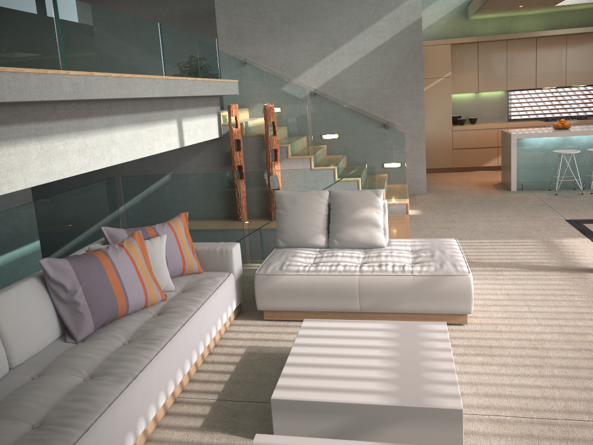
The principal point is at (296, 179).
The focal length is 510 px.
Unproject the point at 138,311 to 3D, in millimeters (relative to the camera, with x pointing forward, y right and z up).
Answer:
(3304, -1019, -851)

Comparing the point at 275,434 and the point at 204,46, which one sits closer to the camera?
the point at 275,434

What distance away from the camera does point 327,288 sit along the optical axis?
12.3 feet

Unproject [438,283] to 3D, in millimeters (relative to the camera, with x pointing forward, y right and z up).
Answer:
(3589, 997, -726)

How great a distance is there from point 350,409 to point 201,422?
863 millimetres

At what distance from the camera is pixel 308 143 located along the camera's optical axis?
7176mm

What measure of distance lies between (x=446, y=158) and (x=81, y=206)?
728 centimetres

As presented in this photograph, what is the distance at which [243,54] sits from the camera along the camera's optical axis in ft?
27.8

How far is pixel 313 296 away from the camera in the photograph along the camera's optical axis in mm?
3786

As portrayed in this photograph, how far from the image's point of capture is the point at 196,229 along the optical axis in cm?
541

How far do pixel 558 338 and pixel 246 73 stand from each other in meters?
5.17

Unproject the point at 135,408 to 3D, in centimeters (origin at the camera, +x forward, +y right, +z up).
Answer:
(245, -77, -110)

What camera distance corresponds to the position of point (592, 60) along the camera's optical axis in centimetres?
952

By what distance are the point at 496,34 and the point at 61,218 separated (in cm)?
881

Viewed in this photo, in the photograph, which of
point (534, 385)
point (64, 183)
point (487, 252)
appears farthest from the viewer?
point (64, 183)

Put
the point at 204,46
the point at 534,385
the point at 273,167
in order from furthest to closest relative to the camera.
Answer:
the point at 273,167 > the point at 204,46 > the point at 534,385

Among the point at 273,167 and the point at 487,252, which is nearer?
the point at 487,252

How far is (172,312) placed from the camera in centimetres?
323

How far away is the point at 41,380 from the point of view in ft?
8.22

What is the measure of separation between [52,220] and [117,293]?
1.75m

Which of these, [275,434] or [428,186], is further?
[428,186]

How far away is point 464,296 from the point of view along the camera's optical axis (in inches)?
140

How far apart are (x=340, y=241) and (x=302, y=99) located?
10.6ft
